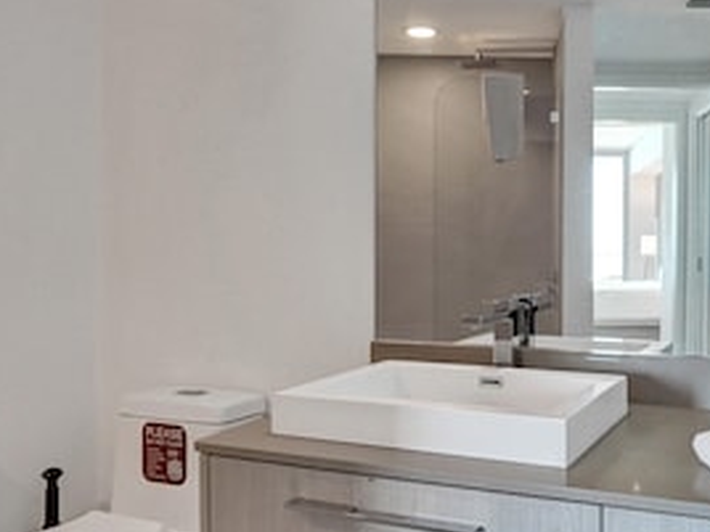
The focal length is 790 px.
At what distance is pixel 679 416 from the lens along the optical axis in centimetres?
154

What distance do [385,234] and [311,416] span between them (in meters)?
0.65

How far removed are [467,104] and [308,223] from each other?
54 cm

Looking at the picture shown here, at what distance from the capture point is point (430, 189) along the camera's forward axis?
6.61 feet

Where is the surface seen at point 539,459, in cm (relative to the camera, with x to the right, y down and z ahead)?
(30, 32, 128)

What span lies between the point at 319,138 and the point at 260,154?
7.9 inches

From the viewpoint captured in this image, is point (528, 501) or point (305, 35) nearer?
point (528, 501)

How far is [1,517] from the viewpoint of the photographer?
8.54 ft

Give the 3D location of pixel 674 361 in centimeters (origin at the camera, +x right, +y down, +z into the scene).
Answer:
(69, 21, 163)

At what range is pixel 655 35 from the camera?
5.38 feet

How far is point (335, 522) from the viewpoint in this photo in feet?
4.70

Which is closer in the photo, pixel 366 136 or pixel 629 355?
pixel 629 355

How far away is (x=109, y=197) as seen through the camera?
2.67m

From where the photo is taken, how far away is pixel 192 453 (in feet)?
7.15

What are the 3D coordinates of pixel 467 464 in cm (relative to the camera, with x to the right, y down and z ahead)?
(19, 33, 131)

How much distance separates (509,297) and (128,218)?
1.29 m

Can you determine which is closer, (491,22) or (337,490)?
(337,490)

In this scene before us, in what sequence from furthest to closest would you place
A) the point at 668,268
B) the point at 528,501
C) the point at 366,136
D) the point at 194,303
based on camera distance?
the point at 194,303
the point at 366,136
the point at 668,268
the point at 528,501

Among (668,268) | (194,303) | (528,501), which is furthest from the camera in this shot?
(194,303)

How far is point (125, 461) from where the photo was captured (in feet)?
7.48

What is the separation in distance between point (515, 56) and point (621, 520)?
1.14 meters

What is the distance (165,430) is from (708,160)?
1519 millimetres

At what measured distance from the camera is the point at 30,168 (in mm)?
2581
